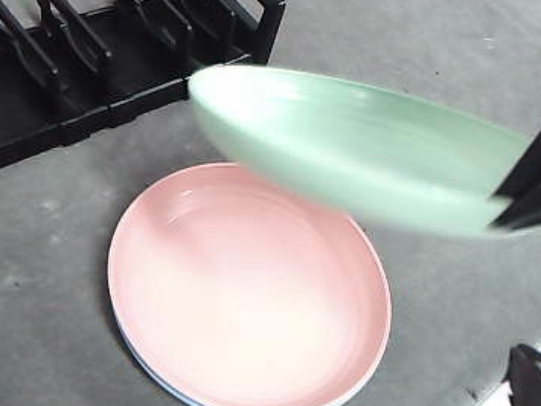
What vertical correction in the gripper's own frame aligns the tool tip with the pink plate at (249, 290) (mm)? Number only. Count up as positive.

-165

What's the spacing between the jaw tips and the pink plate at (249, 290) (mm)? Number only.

383

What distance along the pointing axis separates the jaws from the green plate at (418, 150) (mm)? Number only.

263

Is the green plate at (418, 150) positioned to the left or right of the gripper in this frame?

right

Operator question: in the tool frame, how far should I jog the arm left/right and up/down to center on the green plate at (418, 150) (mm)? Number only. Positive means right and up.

90, -35

